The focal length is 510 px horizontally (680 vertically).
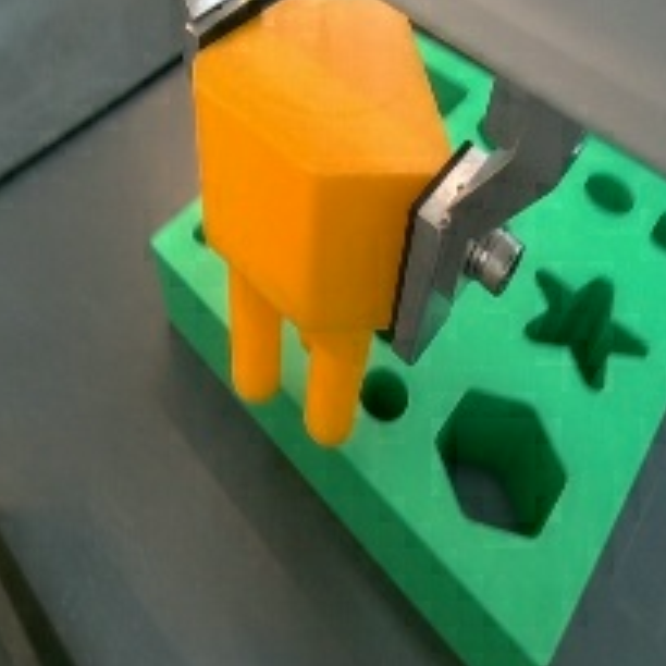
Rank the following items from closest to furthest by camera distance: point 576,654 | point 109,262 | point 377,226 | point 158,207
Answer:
point 377,226
point 576,654
point 109,262
point 158,207

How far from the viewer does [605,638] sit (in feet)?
0.778

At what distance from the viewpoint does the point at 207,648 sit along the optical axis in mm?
222

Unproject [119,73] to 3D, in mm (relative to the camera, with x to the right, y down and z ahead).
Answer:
(-174, -159, 401)

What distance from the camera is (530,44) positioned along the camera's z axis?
67mm

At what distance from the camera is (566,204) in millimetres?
295

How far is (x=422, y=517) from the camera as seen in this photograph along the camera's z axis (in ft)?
0.670

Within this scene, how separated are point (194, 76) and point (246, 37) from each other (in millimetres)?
17

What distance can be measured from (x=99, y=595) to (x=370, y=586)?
0.416 ft

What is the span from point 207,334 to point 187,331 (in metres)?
0.028

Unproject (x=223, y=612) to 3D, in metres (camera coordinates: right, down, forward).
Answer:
(-0.050, 0.096, 0.229)

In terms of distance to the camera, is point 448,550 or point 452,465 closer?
point 448,550

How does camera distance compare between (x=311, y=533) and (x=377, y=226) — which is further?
(x=311, y=533)

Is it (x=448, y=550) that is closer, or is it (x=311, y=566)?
(x=448, y=550)

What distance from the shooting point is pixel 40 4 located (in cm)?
36.8

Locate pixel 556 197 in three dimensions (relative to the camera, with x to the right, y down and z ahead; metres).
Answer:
(0.125, -0.057, 0.297)

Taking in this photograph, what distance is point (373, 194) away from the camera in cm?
11.0

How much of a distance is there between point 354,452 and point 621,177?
211mm

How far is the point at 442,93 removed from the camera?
36.1cm

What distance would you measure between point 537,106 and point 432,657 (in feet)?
0.637

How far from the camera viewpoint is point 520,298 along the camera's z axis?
0.855 ft

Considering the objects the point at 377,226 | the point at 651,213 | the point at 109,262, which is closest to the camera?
the point at 377,226

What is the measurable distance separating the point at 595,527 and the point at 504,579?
0.140 feet
